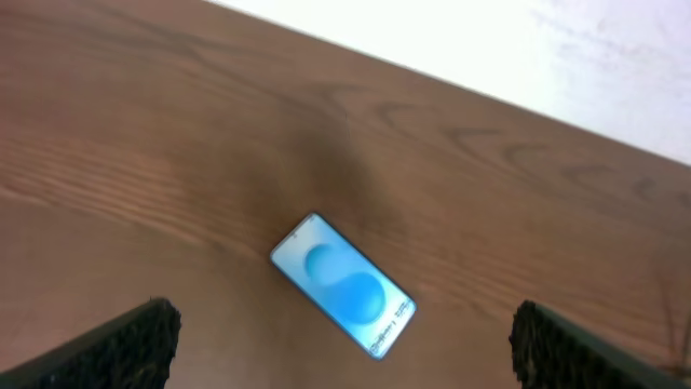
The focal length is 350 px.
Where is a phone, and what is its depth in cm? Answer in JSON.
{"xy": [347, 285], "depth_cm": 37.7}
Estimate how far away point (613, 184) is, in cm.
55.5
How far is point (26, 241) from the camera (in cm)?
32.7
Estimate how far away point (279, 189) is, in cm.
41.2
